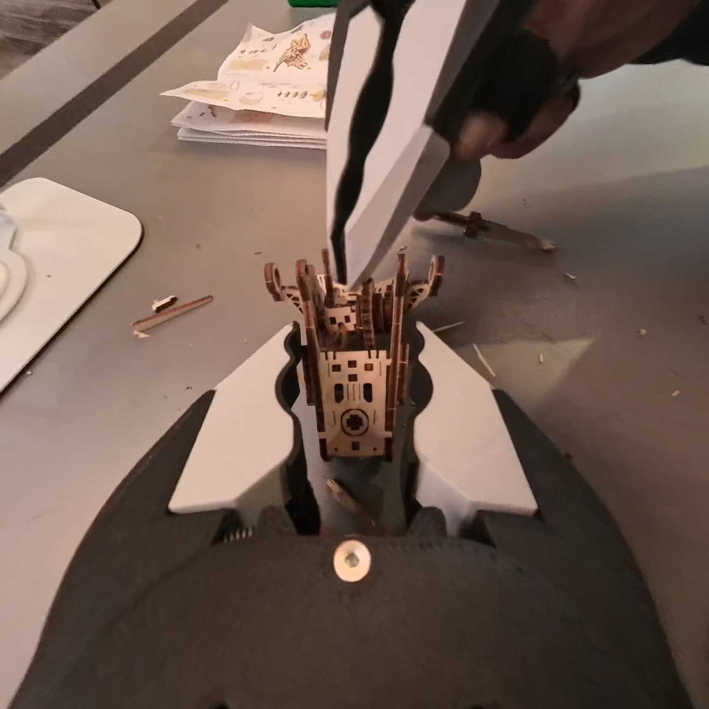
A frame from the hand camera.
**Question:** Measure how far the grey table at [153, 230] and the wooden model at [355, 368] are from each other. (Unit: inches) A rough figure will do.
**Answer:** roughly 8 inches

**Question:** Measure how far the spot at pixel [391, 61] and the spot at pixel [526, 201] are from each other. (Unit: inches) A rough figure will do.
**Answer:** roughly 6 inches

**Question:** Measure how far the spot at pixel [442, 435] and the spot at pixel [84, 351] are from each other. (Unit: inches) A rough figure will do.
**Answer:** roughly 9 inches

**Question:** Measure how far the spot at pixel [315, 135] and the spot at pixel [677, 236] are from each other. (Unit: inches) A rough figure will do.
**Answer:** roughly 10 inches

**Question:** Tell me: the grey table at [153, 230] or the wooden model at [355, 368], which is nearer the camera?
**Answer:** It's the wooden model.

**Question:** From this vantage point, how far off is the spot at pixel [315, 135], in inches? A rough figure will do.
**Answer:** Its depth is about 10 inches.

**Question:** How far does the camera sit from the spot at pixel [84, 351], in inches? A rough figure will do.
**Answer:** It's about 8 inches away.

